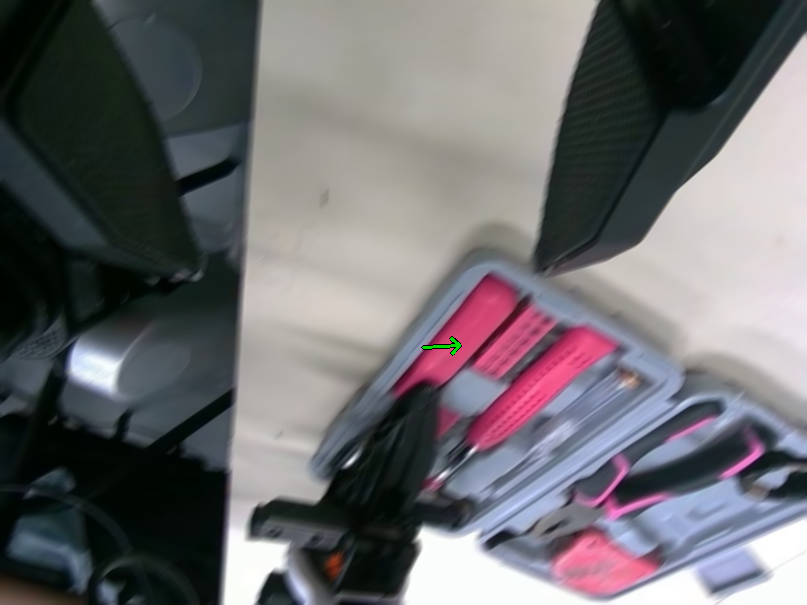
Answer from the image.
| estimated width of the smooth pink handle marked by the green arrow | 2.0 cm |
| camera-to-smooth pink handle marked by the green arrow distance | 23.2 cm |
